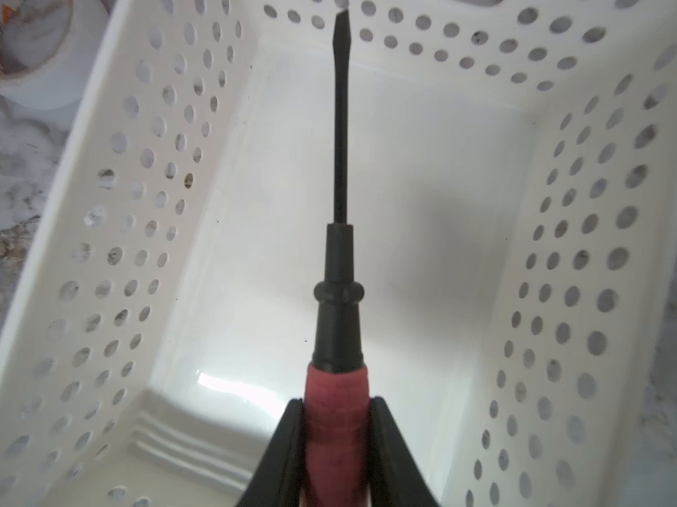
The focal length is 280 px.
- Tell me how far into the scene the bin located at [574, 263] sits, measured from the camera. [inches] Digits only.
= 5
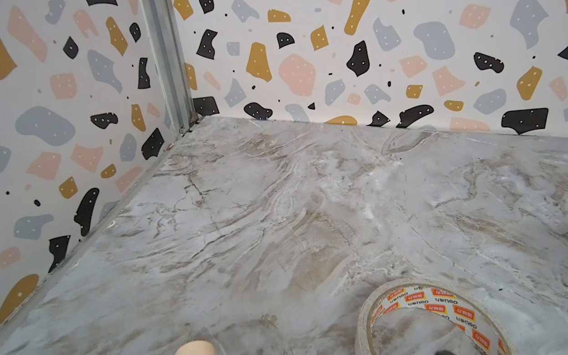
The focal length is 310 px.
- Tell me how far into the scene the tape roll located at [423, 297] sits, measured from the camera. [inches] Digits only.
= 9
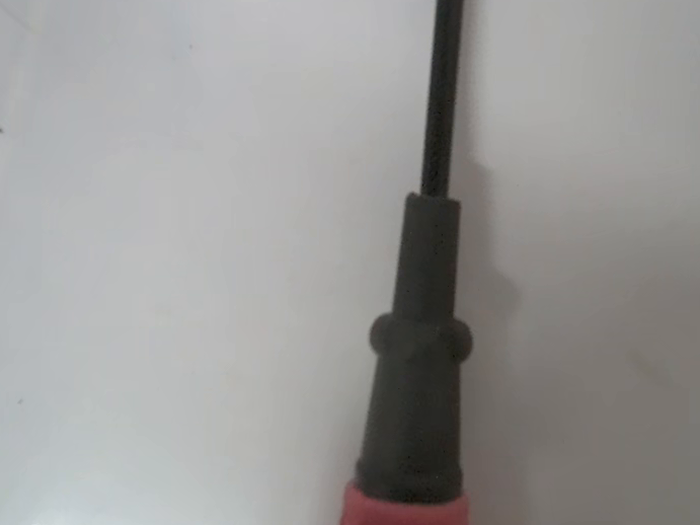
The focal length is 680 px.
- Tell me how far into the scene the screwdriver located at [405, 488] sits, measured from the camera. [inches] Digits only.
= 4
